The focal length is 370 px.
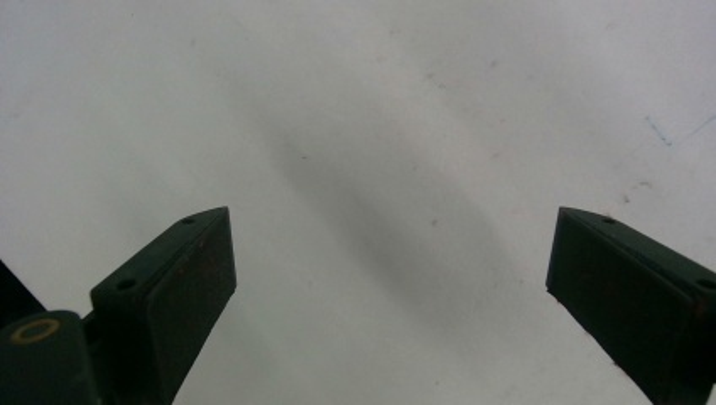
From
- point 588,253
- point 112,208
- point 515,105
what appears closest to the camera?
point 588,253

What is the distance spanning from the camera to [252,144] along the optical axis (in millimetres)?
154

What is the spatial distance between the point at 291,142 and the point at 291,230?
37 mm

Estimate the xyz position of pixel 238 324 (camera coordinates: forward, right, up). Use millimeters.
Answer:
(165, -53, -55)

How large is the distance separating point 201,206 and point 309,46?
0.269ft

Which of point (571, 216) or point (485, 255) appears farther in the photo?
point (485, 255)

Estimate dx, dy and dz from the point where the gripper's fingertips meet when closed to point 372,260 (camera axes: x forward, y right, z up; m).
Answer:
(0.042, -0.003, -0.018)

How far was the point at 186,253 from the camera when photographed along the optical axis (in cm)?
7.3

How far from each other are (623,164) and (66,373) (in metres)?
0.172

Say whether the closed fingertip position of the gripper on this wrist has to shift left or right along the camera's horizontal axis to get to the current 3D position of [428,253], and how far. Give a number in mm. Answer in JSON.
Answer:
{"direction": "right", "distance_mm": 20}

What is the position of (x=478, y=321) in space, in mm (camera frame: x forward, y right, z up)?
(153, 51, -50)

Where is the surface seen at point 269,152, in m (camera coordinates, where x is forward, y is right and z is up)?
(0.154, -0.037, 0.021)

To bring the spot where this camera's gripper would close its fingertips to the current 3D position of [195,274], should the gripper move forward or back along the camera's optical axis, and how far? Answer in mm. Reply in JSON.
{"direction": "back", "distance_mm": 36}

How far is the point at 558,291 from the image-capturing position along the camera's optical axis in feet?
0.311

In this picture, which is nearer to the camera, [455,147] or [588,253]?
[588,253]

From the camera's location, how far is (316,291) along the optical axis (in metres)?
0.159

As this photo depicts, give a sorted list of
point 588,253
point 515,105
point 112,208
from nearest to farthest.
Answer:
point 588,253 < point 515,105 < point 112,208

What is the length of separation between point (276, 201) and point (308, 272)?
0.033 metres

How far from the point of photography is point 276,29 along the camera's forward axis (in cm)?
14.7

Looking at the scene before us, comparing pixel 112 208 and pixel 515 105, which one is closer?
pixel 515 105

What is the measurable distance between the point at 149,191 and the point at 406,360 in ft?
0.442

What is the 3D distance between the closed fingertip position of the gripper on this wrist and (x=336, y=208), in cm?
4.5

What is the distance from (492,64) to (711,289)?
10.4cm

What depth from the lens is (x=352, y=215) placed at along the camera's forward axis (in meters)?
0.153

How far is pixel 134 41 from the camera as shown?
0.503 feet

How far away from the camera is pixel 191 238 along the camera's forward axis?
78 mm

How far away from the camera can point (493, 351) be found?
154 millimetres
